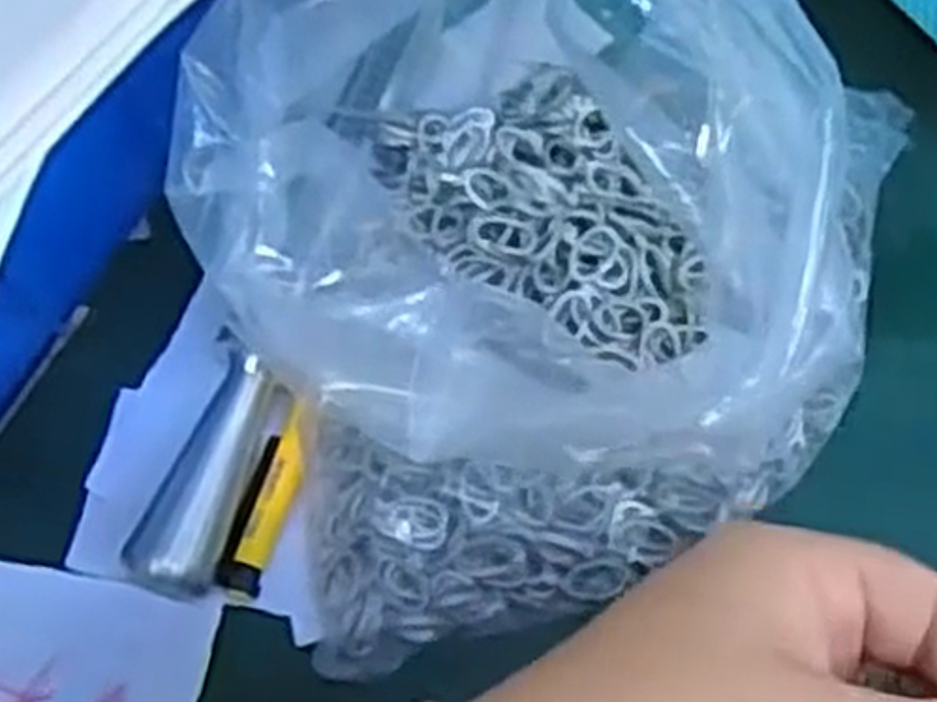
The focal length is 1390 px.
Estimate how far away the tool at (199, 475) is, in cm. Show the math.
Edges: (271, 376), (151, 588)
True span parallel to the image plane ~ 6.0 cm
Span in the image = sqrt((271 - 151)**2 + (588 - 376)**2) = 244 px
Distance from the camera = focal length * true span / span in the image = 1390 * 6.0 / 244 = 34.2 cm
